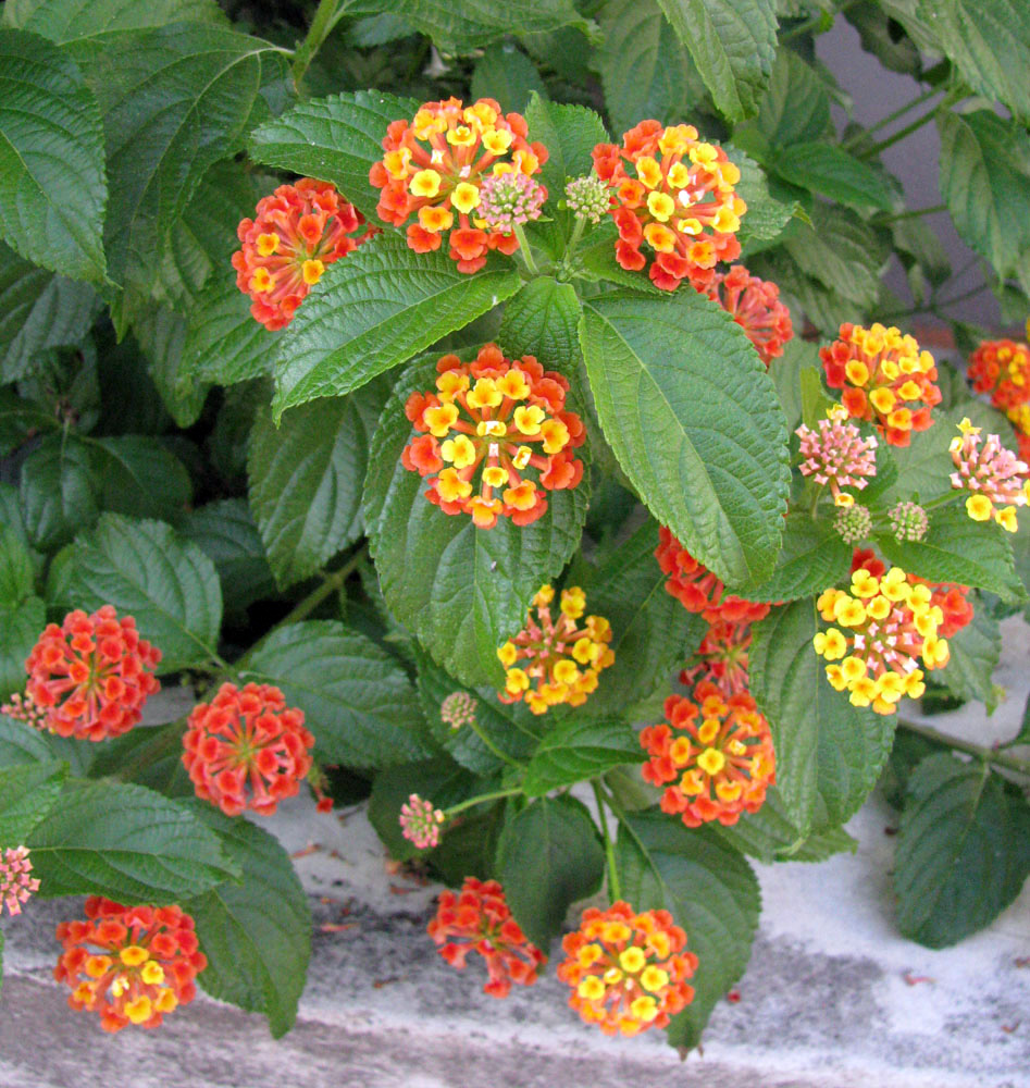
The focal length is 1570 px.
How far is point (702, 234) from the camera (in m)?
0.33
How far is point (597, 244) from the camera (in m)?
0.35
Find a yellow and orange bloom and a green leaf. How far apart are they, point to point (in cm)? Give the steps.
Yellow and orange bloom: pixel (671, 202), depth ≈ 32.1 cm
Green leaf: pixel (456, 555), depth ≈ 35.3 cm
Gap in the image plane ≈ 8.5 cm
Depth gap = 35.3 - 32.1 = 3.2 cm
Distance = √(gap in the image plane² + depth gap²) = √(8.5² + 3.2²) = 9.1 cm
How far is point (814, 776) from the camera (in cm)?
36.5
